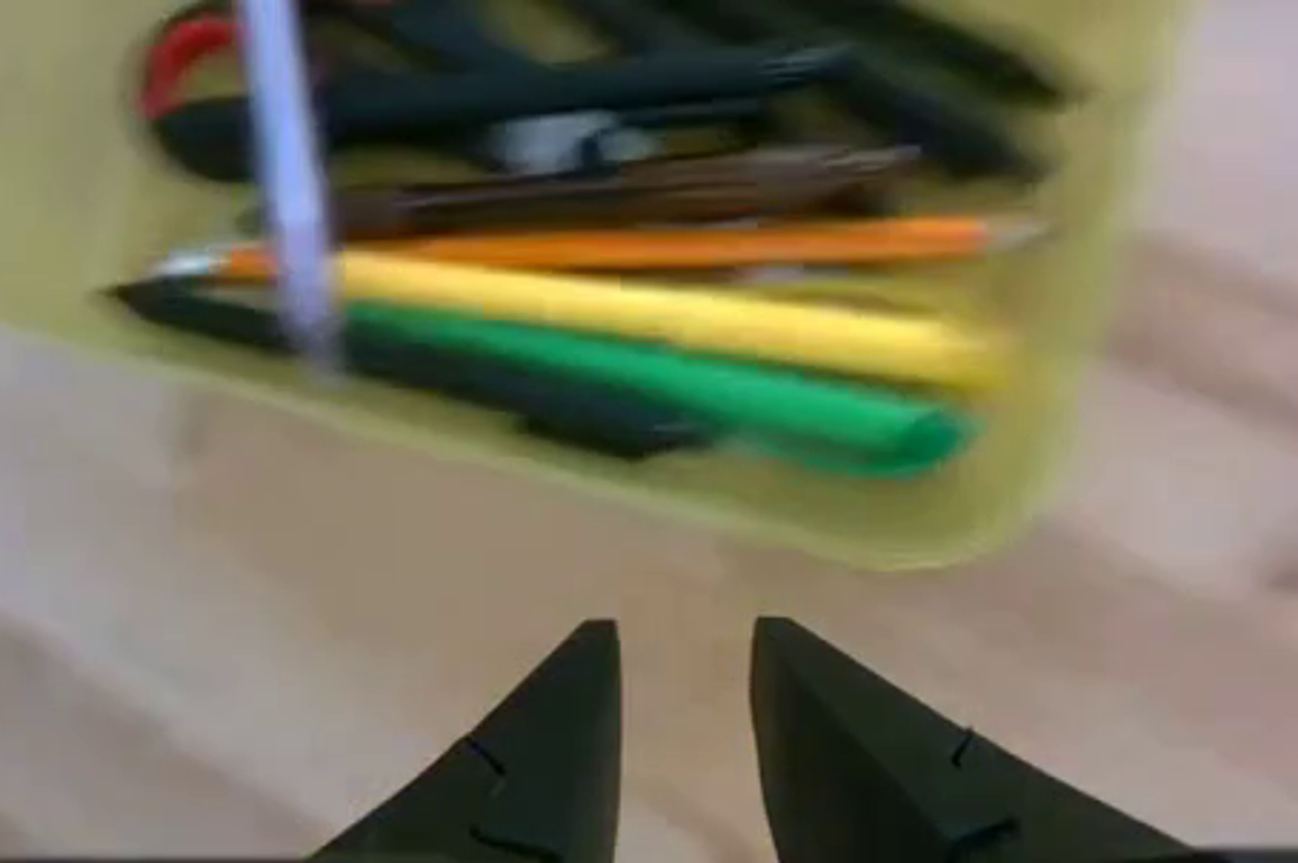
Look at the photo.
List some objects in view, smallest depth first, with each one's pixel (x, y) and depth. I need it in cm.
- yellow pencil: [904, 350], 16.9 cm
- green marker: [847, 424], 16.9 cm
- orange pencil: [893, 238], 17.3 cm
- brown pen: [773, 181], 17.5 cm
- black pen: [621, 424], 17.9 cm

